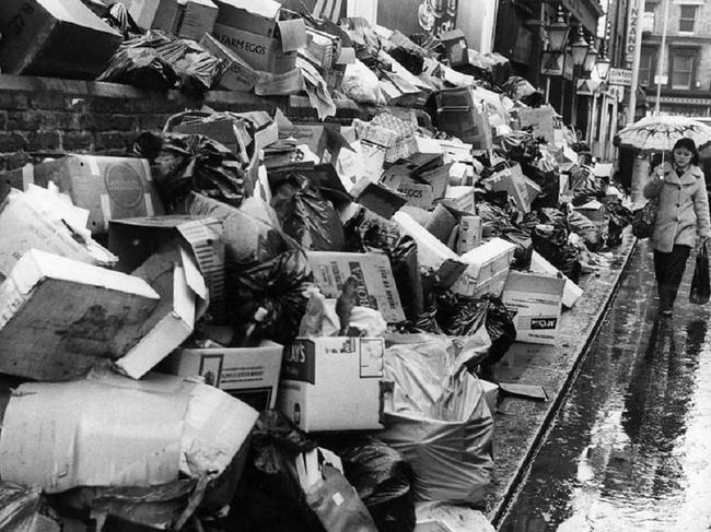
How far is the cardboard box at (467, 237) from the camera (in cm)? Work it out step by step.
Endpoints: (466, 215), (466, 252)
Actual size ≈ 26.6 cm
Size in the image = 252 − 215 = 37 px
Focal length ≈ 910 px
Depth = focal length × actual size ÷ size in the image = 910 × 26.6 ÷ 37 = 654.2 cm
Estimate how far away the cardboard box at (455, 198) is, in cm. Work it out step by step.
Endpoints: (440, 202), (475, 202)
Actual size ≈ 29.0 cm
Size in the image = 475 − 440 = 35 px
Depth = focal length × actual size ÷ size in the image = 910 × 29.0 ÷ 35 = 754.0 cm
